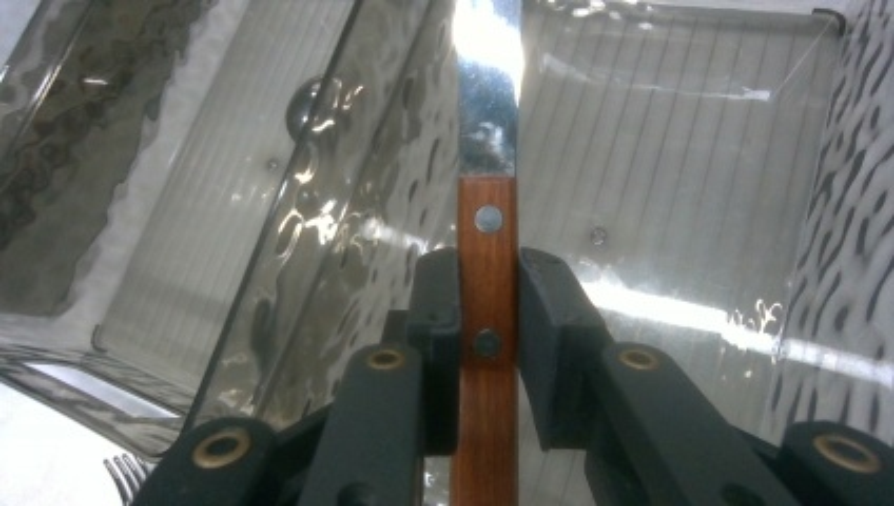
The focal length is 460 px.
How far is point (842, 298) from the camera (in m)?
0.136
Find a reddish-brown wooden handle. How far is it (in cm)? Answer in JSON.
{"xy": [486, 458], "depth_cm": 8.5}
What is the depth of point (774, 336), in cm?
17.5
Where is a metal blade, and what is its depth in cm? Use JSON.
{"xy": [479, 138], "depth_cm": 8.7}
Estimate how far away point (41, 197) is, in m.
0.245
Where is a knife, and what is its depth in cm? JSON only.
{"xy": [479, 108], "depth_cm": 8.7}
